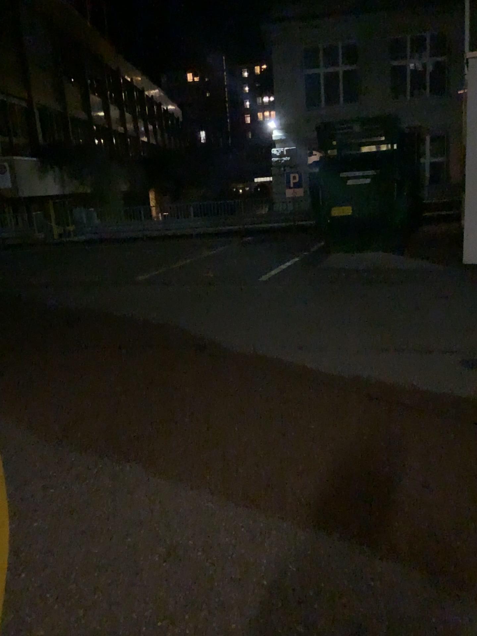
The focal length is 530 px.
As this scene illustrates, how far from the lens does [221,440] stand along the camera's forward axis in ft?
10.9

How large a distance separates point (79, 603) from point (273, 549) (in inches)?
31.4

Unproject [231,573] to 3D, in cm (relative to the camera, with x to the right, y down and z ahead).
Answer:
(-3, 105, 212)

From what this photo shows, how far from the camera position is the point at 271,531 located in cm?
238

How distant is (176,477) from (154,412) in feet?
3.12

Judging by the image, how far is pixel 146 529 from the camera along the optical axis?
2447mm

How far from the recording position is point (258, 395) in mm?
4035

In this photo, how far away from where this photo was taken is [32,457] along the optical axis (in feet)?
10.5

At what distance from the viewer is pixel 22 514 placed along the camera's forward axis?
8.57 feet

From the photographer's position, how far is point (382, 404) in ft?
12.3

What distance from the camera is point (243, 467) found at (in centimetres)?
296

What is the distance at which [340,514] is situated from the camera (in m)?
2.46

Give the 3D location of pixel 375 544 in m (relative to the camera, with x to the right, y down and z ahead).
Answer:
(0.58, 0.98, 2.24)

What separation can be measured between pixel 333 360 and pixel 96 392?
2.06 meters

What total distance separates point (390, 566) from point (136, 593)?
1.00m

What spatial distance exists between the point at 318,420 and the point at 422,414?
27.2 inches

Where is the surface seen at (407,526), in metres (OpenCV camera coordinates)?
(0.75, 0.95, 2.34)
